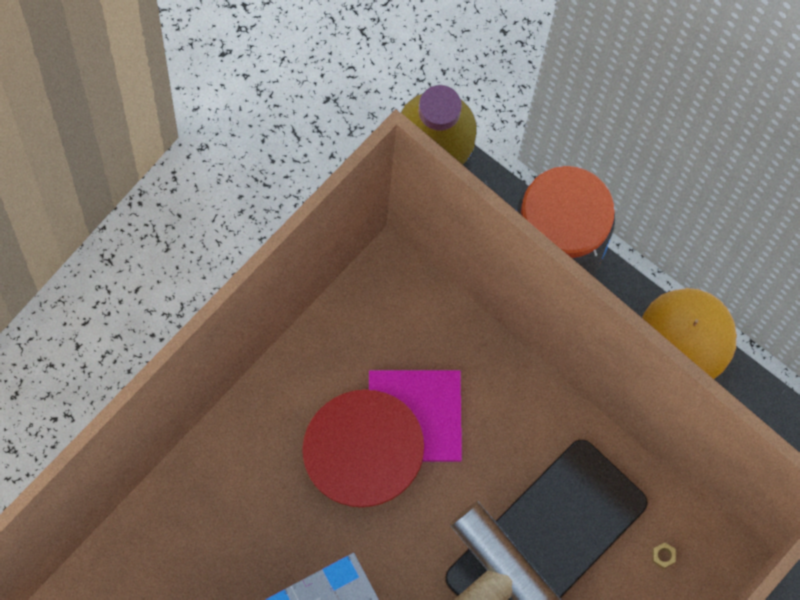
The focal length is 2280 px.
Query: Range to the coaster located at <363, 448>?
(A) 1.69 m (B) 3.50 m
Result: (A)
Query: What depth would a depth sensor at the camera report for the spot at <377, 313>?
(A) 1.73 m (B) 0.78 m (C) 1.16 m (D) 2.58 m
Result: (A)
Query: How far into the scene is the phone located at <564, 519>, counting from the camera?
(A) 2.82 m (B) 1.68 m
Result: (B)
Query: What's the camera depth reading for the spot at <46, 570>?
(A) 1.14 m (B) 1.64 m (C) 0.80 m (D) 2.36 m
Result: (B)
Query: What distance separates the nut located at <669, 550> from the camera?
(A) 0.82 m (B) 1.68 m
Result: (B)
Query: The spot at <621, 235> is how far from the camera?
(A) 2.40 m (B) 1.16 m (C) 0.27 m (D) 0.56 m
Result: (A)
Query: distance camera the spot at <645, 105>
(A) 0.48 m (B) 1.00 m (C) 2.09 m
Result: (C)
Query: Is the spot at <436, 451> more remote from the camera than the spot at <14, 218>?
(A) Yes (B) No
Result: (B)
